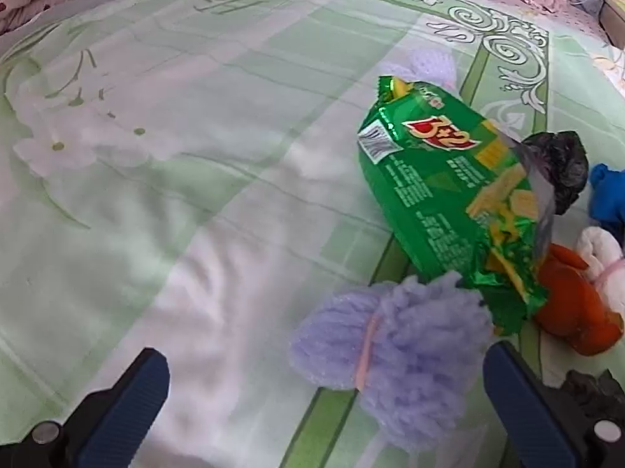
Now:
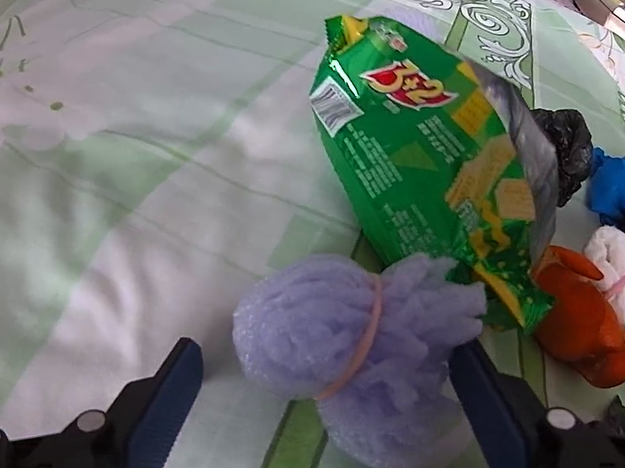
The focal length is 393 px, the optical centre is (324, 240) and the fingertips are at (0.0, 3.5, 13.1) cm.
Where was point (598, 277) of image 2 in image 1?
[584, 268]
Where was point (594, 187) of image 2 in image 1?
[595, 198]
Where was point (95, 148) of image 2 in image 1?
[178, 166]
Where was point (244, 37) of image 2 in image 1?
[293, 75]
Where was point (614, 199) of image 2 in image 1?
[611, 207]
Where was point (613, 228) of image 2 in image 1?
[597, 228]
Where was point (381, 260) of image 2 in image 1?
[408, 255]
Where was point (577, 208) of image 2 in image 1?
[576, 216]
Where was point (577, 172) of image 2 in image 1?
[574, 184]
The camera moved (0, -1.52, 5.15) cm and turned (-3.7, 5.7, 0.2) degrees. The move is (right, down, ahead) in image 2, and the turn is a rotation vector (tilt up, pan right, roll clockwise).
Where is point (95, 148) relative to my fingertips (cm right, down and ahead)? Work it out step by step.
Same point in image 1: (178, 166)
Lens distortion: too large to triangulate
Depth by eye ≈ 17.3 cm
Right of the camera ≈ -11.7 cm
Down from the camera ≈ -4.8 cm
Offset = (right, down, depth) - fingertips = (-11.7, -4.8, 17.3) - (0.0, 3.5, 13.1) = (-11.7, -8.3, 4.2) cm
Between the fingers? no
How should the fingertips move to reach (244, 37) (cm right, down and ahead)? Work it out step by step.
Same point in image 1: (293, 75)
Lens distortion: too large to triangulate
Depth by eye ≈ 27.8 cm
Right of the camera ≈ -6.3 cm
Down from the camera ≈ -16.2 cm
Offset = (right, down, depth) - fingertips = (-6.3, -16.2, 27.8) - (0.0, 3.5, 13.1) = (-6.3, -19.7, 14.7) cm
Between the fingers? no
